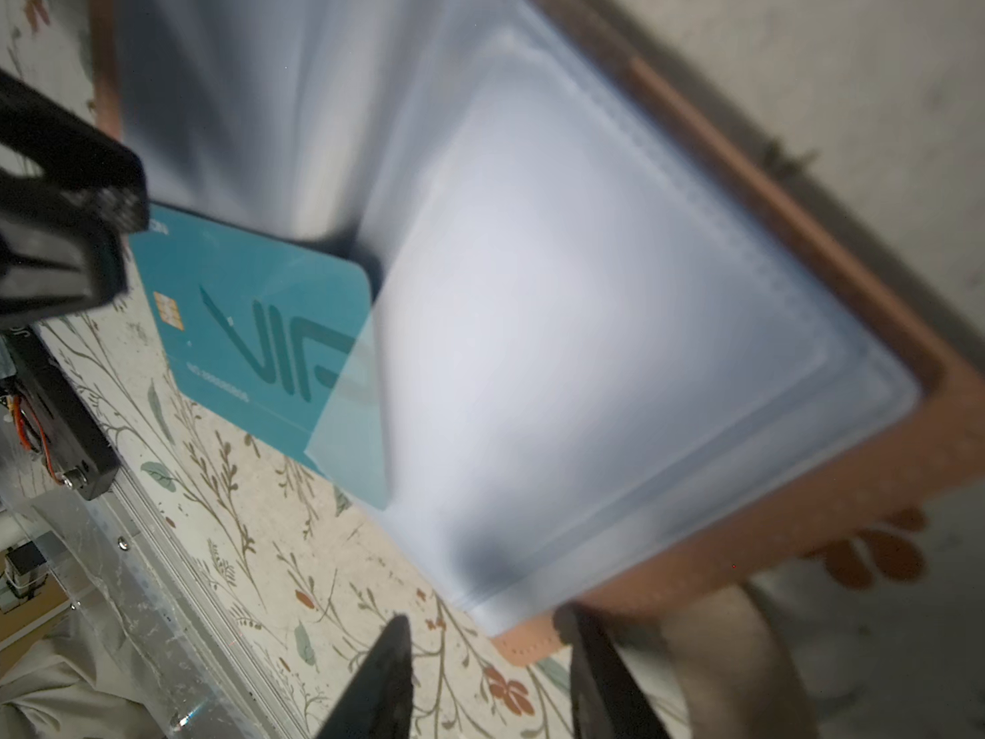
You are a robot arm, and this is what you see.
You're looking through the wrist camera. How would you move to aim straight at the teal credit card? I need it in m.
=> 0.056 left and 0.057 up
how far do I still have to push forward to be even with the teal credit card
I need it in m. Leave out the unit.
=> 0.039
